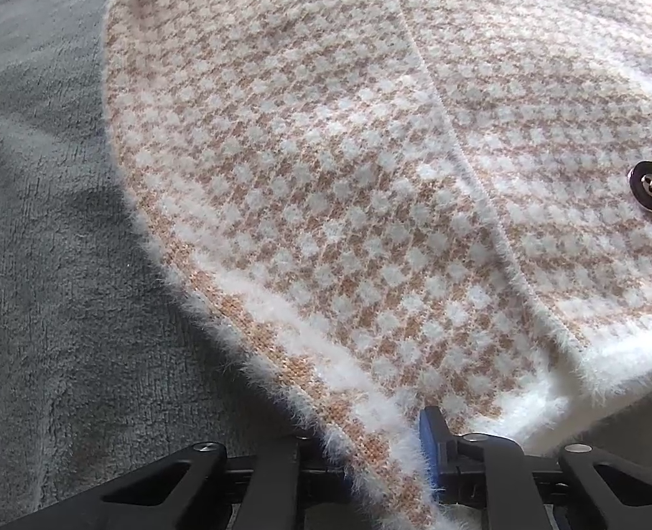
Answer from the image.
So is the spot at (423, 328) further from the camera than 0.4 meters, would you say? Nope
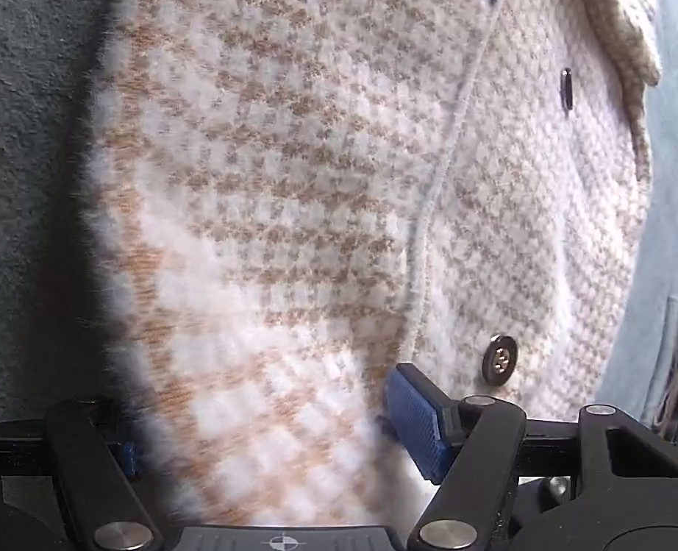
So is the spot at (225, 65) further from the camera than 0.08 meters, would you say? Yep
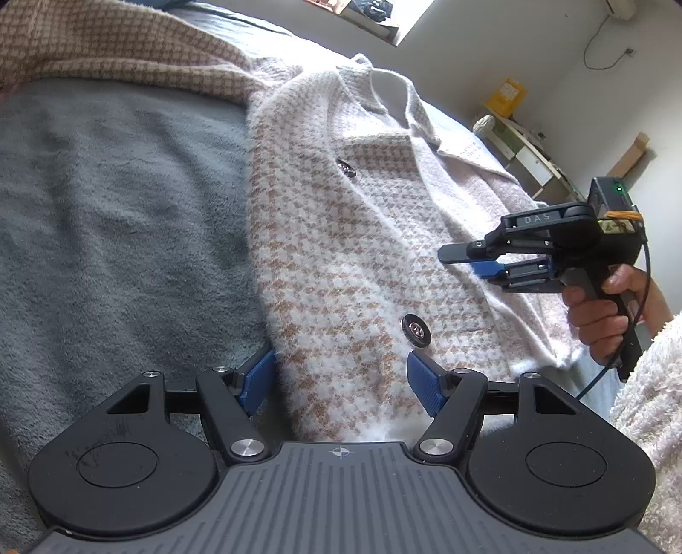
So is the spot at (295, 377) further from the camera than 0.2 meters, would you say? Nope
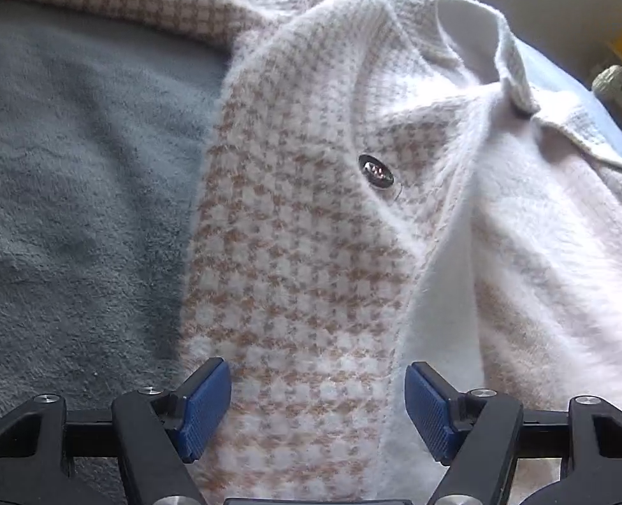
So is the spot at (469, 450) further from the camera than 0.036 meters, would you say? Yep
